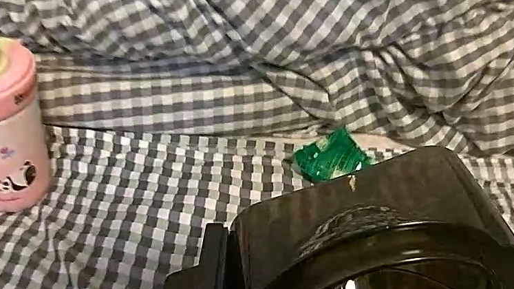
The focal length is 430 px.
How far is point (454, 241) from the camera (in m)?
0.082
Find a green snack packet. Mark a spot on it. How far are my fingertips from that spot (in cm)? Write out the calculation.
Where the fingertips would meet: pixel (242, 240), depth ≈ 13.1 cm
Green snack packet: pixel (334, 156), depth ≈ 38.3 cm
Forward = object depth − fingertip depth = 38.3 − 13.1 = 25.2 cm
Right of the fingertips ≈ 8.4 cm
Down from the fingertips ≈ -1.0 cm
Straight-line distance = √(forward² + right² + down²) = √(25.2² + 8.4² + (-1.0)²) = 26.6 cm
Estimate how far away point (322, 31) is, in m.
0.367
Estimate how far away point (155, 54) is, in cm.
37.8
